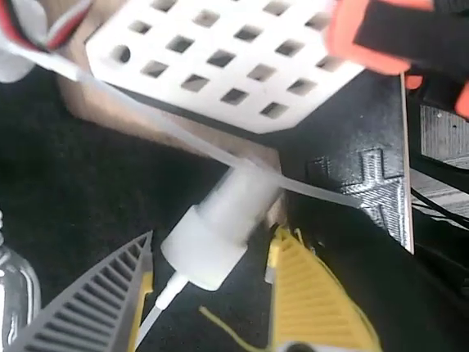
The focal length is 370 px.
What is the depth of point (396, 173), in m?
0.126
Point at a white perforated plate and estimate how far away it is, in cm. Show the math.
Pixel: (248, 65)
Endpoints: (91, 66), (360, 66)
Size in the image = 360 − 91 = 269 px
Actual size ≈ 7.4 cm
Depth = focal length × actual size / size in the image = 370 × 7.4 / 269 = 10.2 cm
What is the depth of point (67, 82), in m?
0.125
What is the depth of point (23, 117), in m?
0.129
